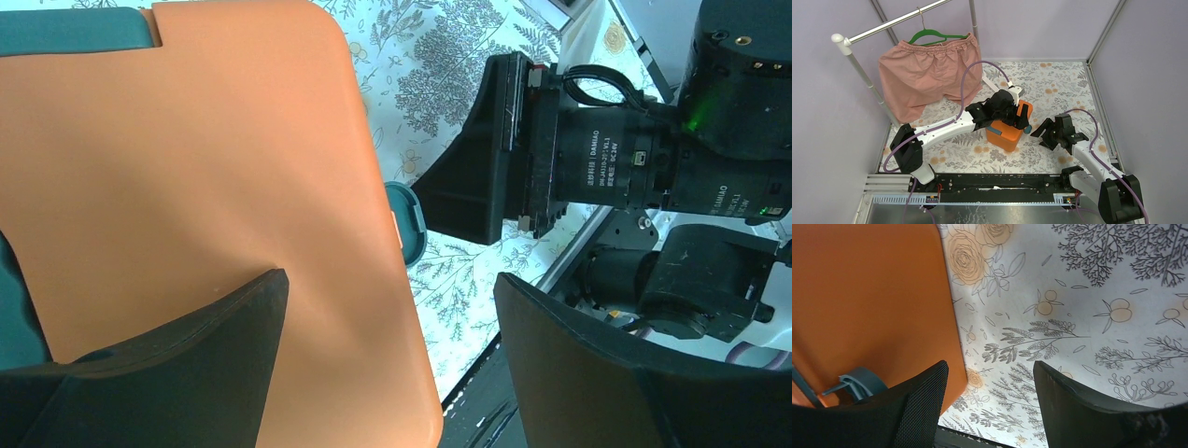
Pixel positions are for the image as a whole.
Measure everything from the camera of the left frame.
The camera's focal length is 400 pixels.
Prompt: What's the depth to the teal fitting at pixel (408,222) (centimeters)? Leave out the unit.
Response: 23

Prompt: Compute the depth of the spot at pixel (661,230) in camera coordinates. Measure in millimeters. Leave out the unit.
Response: 473

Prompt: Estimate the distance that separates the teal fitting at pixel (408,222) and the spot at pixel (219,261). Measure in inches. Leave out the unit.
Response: 4

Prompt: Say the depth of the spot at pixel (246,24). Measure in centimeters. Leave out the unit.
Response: 15

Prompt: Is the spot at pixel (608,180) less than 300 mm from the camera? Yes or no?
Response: Yes.

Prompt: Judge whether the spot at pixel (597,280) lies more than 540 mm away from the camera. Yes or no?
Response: No.

